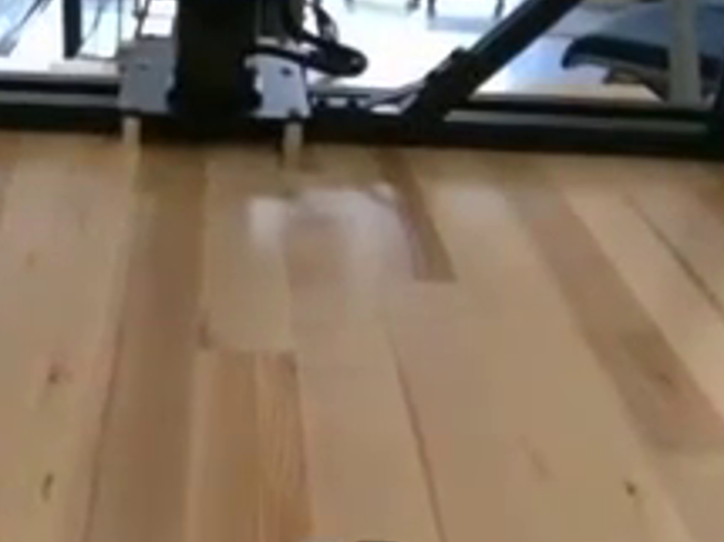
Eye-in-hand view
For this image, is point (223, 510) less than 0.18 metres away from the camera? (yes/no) No.
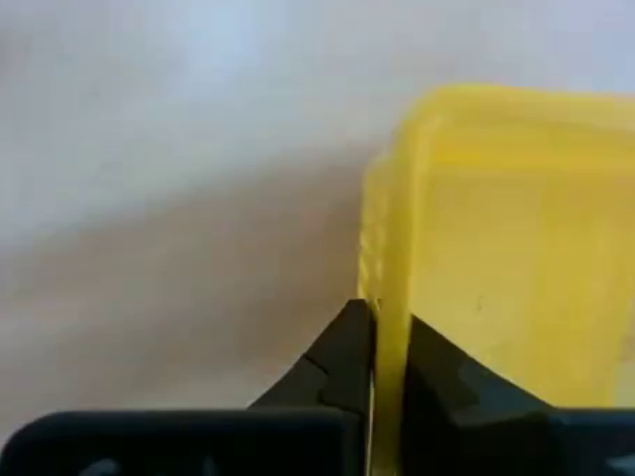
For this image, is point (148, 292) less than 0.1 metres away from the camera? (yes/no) No.
